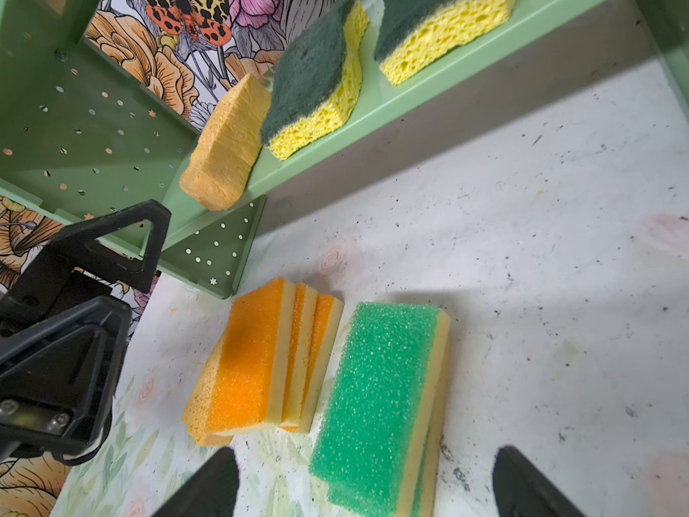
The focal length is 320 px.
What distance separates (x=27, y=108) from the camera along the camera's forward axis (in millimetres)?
359

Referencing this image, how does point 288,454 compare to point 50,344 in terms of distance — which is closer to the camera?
point 50,344

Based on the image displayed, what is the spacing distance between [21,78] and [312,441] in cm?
44.6

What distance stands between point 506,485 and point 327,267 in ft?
0.965

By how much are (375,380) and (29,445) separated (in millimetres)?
179

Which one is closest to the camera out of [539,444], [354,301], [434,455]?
[539,444]

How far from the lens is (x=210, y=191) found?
0.252 metres

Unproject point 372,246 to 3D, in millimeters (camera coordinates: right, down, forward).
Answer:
(29, -10, 330)

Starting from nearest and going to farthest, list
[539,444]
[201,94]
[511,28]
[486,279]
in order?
1. [511,28]
2. [539,444]
3. [486,279]
4. [201,94]

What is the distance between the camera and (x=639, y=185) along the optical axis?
194 mm

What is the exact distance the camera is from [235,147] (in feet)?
0.862

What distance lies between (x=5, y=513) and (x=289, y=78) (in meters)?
0.807

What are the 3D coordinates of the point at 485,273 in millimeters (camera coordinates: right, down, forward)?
(106, 11, 234)

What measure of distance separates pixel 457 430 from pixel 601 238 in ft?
0.482

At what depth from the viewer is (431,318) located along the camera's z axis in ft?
0.651

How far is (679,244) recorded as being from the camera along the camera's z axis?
16.6 cm

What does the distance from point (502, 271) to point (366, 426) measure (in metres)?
0.139

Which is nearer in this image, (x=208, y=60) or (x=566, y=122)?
(x=566, y=122)

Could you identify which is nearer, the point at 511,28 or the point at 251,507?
the point at 511,28

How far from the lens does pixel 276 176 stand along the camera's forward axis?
0.801ft

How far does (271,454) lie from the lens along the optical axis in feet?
0.942

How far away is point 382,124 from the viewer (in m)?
0.193

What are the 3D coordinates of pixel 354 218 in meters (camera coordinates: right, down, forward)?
(0.012, -0.040, 0.370)
